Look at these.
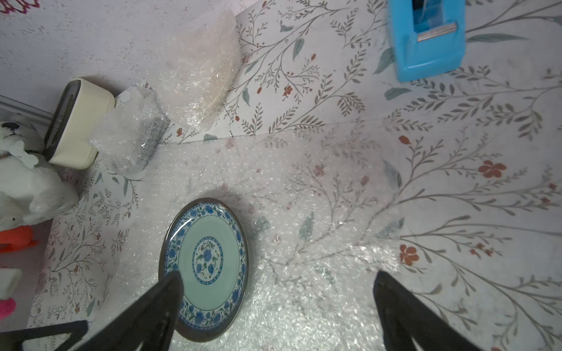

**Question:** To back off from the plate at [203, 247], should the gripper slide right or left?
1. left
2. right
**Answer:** 2. right

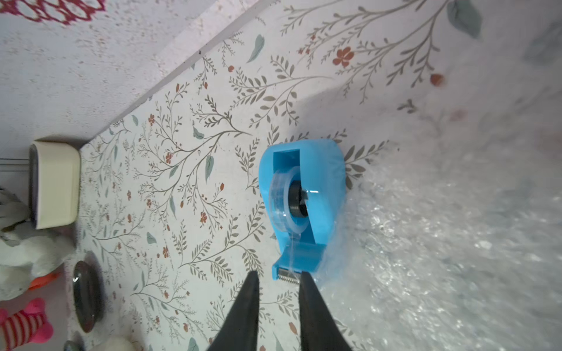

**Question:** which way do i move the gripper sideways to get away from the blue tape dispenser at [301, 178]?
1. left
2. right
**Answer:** 1. left

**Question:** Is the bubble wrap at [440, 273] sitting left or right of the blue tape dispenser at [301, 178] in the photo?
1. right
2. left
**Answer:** 1. right

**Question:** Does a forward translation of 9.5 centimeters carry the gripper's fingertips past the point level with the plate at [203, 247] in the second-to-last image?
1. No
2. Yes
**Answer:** 1. No

